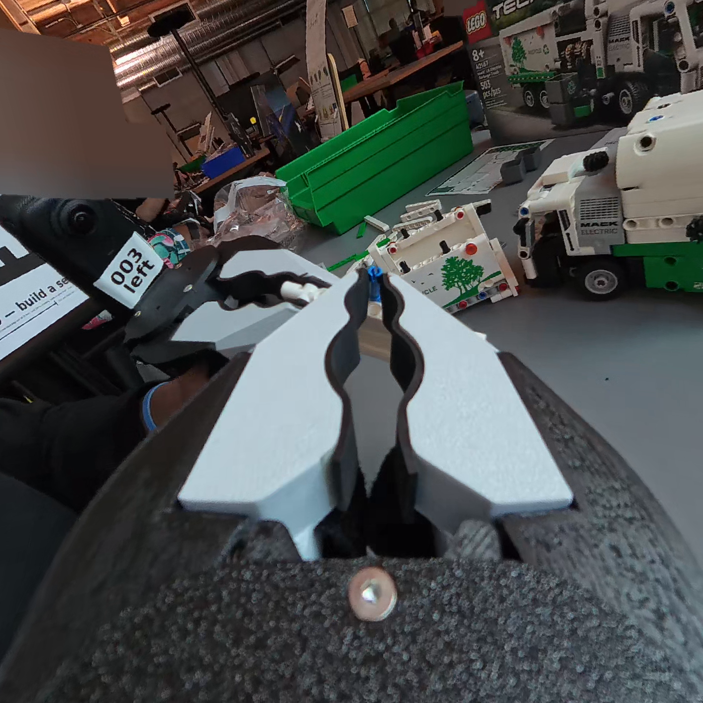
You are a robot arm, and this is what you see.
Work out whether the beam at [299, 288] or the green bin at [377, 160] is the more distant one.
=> the green bin
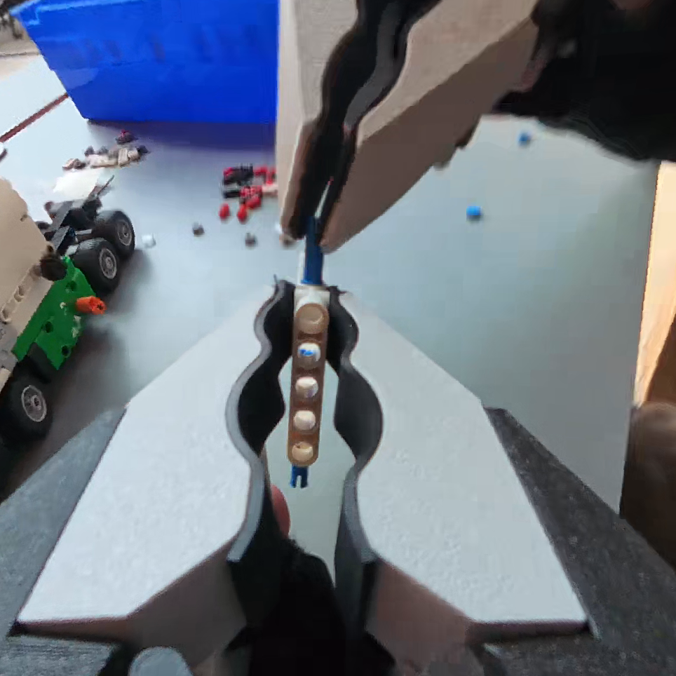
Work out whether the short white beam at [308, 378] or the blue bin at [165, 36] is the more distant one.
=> the blue bin
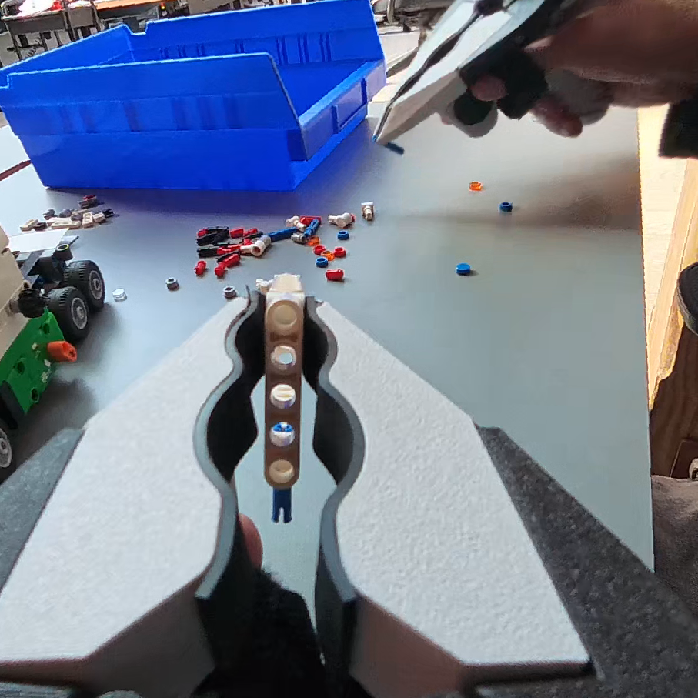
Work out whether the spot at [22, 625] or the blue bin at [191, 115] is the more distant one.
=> the blue bin at [191, 115]
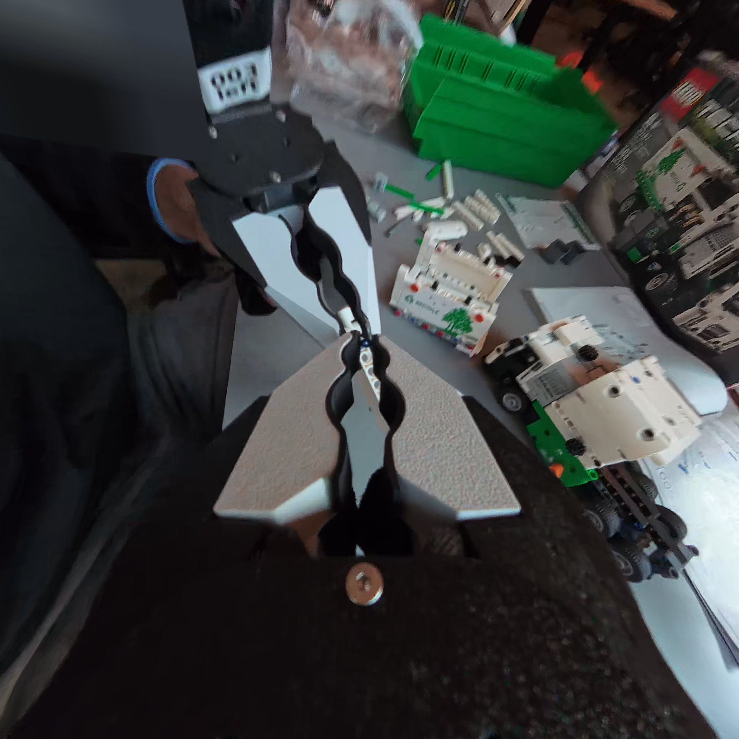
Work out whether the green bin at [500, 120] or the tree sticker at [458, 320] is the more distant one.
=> the green bin
